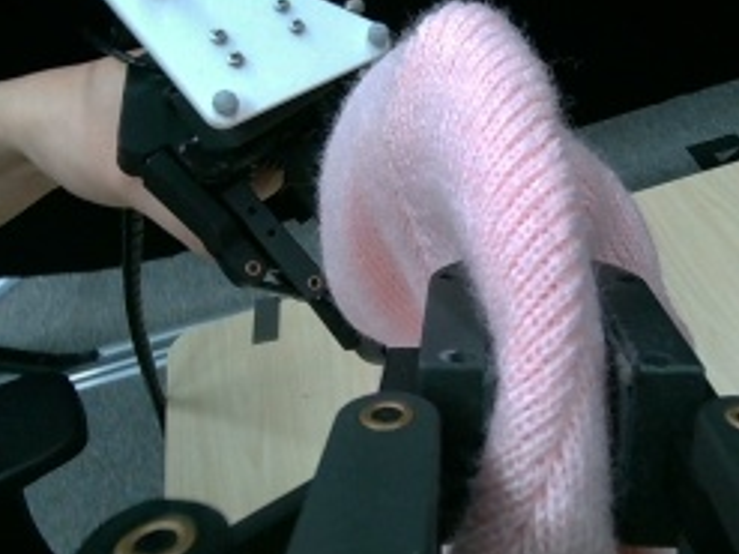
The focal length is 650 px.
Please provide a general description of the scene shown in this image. A soft, pink knitted item is held between the black jaws of a gripper in the foreground. At the upper left, a person's arm extends to a second black device with a white plate on top. A light wood-coloured tabletop and a grey floor are visible behind them.
Give me the range from the camera to the pink knitted hat at (x=513, y=250). 81 millimeters
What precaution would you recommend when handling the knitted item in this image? Hold it gently to avoid snagging.
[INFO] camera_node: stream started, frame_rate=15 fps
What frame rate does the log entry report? The log entry reports a frame rate of 15 fps.
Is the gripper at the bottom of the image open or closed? Closed on the fabric.
What distance is the spot at (x=348, y=333) from the camera at? 254 millimeters
Range to the spot at (x=525, y=277)? 79 millimeters
More than 960 millimeters between the camera and the spot at (x=115, y=321)? yep
